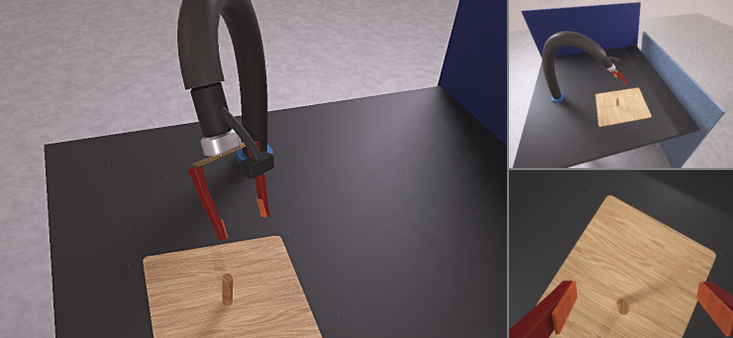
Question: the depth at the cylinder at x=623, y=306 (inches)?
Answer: 9.5 inches.

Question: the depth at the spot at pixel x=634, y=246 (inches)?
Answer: 13.0 inches.

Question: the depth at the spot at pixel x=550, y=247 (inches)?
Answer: 12.4 inches.

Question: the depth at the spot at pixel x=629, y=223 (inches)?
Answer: 13.3 inches.

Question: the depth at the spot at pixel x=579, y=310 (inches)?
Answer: 11.7 inches.

